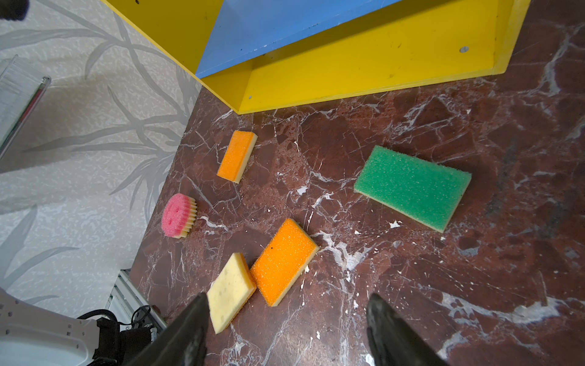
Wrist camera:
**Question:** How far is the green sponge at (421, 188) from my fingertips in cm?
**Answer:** 23

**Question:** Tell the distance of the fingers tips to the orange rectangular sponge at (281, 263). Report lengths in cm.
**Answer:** 24

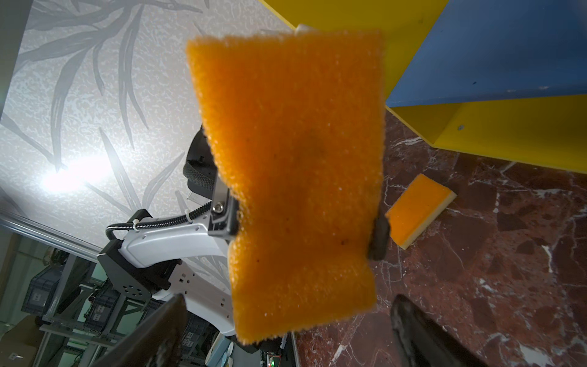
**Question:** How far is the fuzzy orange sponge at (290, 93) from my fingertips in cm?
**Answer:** 8

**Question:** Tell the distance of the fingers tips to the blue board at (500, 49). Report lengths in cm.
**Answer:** 30

